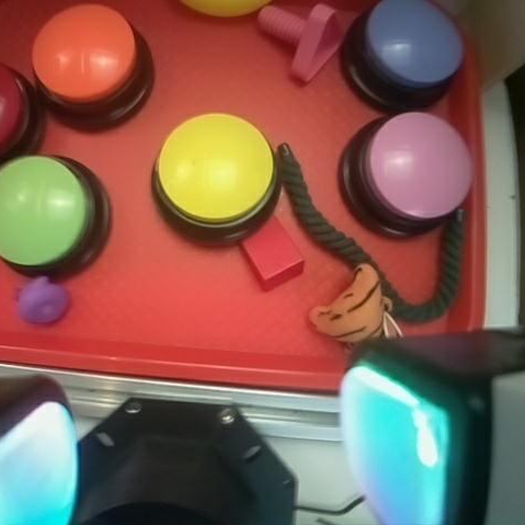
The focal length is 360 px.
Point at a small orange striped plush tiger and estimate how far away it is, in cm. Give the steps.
Position in the image: (357, 317)
Endpoints: (319, 331), (386, 297)
Size in pixels = sqrt((386 - 319)^2 + (331 - 297)^2) = 75 px
Actual size ≈ 4.7 cm
Depth = focal length * actual size / size in pixels = 360 * 4.7 / 75 = 22.6 cm
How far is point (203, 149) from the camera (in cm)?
21.8
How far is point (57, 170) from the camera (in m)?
0.23
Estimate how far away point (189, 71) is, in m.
0.26
